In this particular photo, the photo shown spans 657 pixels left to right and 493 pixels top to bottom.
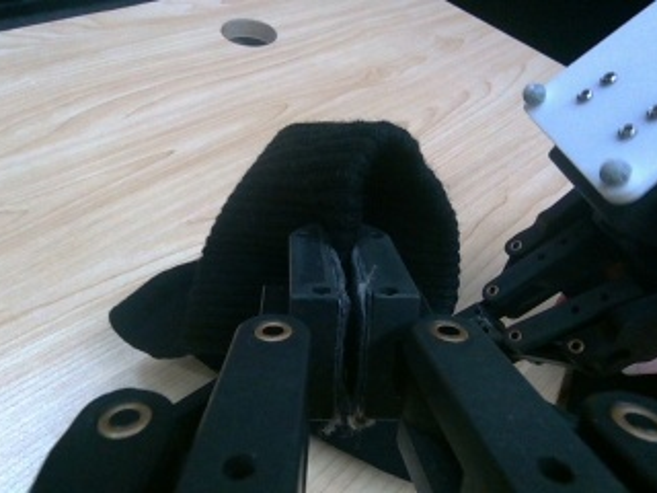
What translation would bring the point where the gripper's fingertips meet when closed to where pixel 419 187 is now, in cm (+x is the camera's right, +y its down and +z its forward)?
(2.4, -2.3, 1.1)

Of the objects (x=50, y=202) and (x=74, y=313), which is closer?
(x=74, y=313)

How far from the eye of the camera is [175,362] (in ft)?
0.635

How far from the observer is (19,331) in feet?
0.612

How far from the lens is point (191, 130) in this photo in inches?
11.49

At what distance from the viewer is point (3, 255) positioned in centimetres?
20.7

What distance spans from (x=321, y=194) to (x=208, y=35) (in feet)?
1.098

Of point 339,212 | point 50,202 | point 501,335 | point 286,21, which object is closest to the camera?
point 339,212

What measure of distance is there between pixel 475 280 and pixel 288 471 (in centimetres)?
22.8

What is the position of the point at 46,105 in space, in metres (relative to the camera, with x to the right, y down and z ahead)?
(-0.188, -0.094, 0.280)

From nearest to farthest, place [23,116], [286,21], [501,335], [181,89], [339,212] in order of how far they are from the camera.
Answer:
[339,212] < [501,335] < [23,116] < [181,89] < [286,21]

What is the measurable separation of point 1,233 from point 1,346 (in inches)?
2.61

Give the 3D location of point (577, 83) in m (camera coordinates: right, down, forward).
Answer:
(0.077, -0.050, 0.143)

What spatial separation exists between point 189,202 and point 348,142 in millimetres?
172

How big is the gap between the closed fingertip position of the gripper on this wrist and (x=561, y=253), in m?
0.106

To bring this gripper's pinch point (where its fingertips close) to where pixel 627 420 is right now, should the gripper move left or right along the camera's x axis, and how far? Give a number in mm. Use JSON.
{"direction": "right", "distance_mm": 37}

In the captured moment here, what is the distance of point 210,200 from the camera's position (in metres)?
0.257

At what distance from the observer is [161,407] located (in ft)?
0.193

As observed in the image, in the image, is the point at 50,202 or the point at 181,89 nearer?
the point at 50,202

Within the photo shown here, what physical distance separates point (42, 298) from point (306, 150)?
0.168 m

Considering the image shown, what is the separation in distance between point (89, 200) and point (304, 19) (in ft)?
0.934

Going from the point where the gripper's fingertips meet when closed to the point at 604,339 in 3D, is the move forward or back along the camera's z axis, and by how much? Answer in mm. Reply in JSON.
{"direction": "forward", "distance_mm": 46}

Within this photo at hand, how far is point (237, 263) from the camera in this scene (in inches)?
4.18

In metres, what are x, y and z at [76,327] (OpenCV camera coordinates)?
(-0.115, 0.037, 0.193)

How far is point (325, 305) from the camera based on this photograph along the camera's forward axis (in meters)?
0.078

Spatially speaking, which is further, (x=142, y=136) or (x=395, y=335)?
(x=142, y=136)

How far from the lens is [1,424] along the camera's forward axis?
0.536 feet
